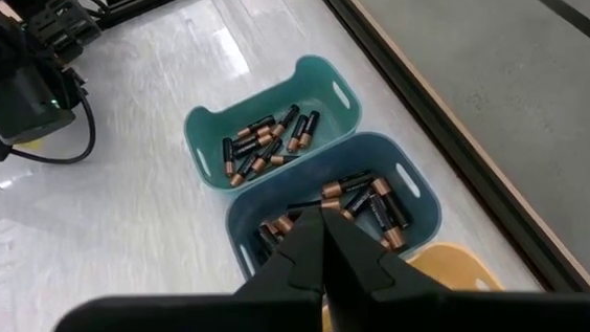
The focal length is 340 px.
* **sensor-to-blue bin at (356,158) distance:** 31.2 cm
* **the spot at (354,39) or the spot at (582,173) nearer camera:** the spot at (354,39)
* **the spot at (569,278) camera depth:** 26.3 cm
* **the teal bin at (269,139) depth value:** 35.8 cm
* **the spot at (72,262) z distance from camera:** 33.6 cm
* **lens-to-spot at (104,181) distance:** 37.5 cm
* **viewer distance to the spot at (3,323):** 31.7 cm
